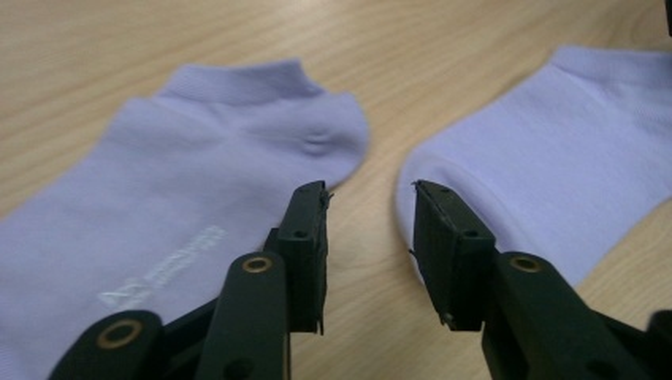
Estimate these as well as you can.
depth reading for pixel [522, 357] - 6.1 centimeters
pixel [479, 68] to pixel [457, 336] dist - 13.6 centimeters
pixel [137, 136] camera range - 14.6 centimeters
depth of pixel [287, 89] - 15.8 centimeters
pixel [479, 68]/pixel [457, 336] closer to camera - pixel [457, 336]
farther from camera (pixel [539, 236] vs pixel [566, 108]) - pixel [566, 108]
